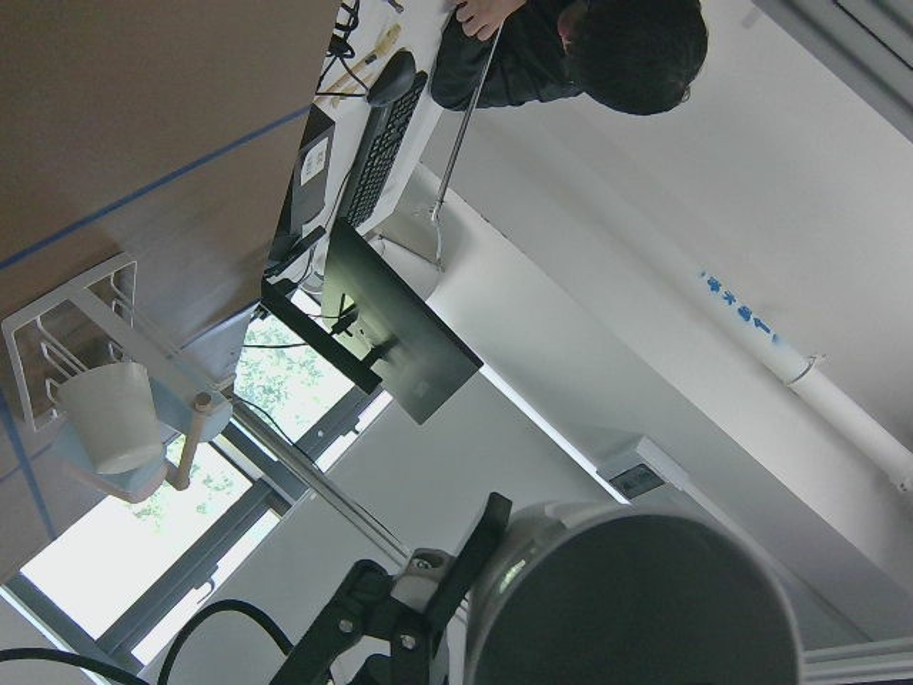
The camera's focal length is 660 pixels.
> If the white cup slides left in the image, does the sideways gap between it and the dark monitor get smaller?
no
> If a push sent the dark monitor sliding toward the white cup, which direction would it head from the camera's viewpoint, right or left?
left
